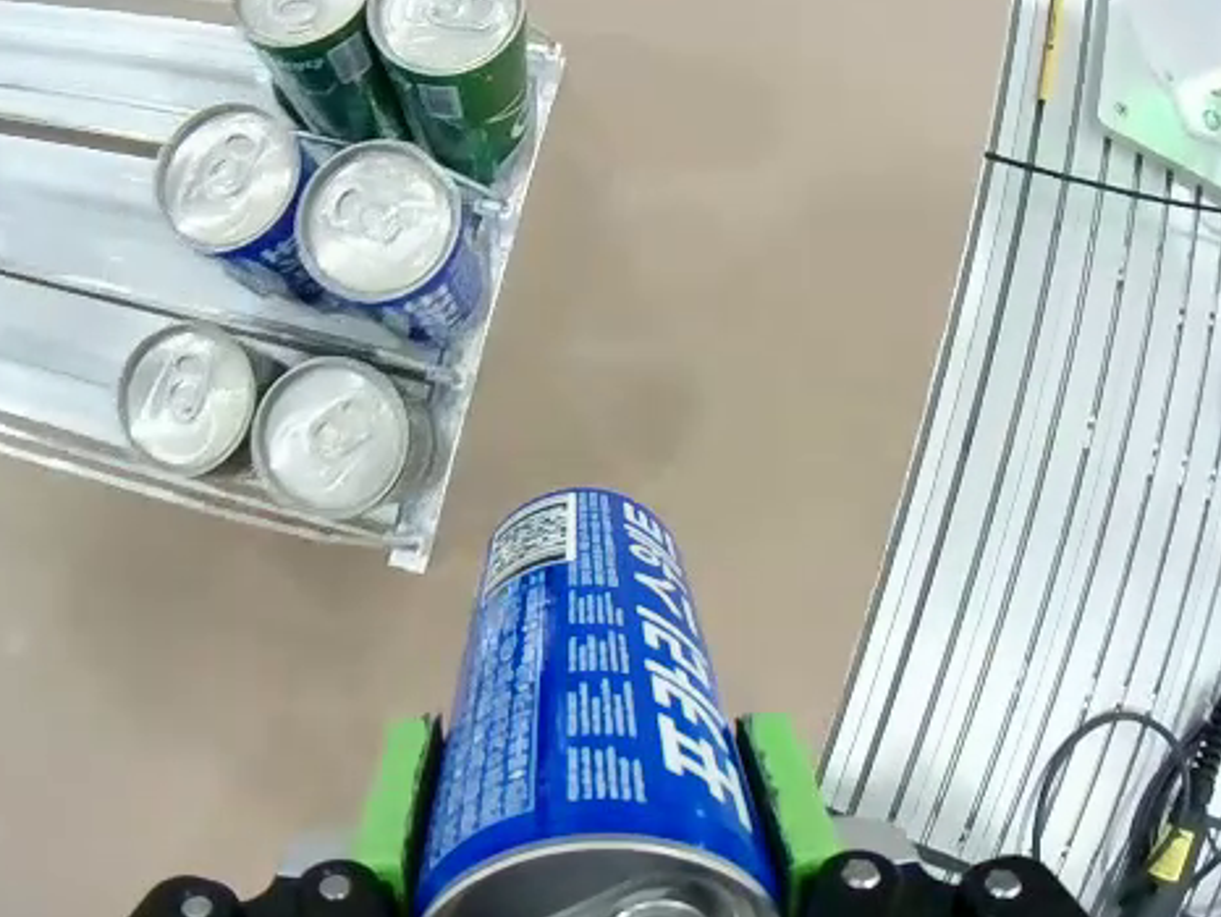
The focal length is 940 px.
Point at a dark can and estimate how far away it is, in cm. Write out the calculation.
Location: (386, 226)
Edges: (362, 311), (435, 165)
Size in the image = √((435 − 362)² + (311 − 165)²) = 163 px
Actual size ≈ 5.2 cm
Depth = focal length × actual size ÷ size in the image = 940 × 5.2 ÷ 163 = 30.0 cm
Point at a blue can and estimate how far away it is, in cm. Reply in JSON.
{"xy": [234, 171], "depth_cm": 28.3}
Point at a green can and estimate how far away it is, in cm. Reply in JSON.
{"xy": [449, 14], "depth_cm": 28.5}
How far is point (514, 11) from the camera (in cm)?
28.9
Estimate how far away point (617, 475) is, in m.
0.432
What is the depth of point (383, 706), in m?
0.427
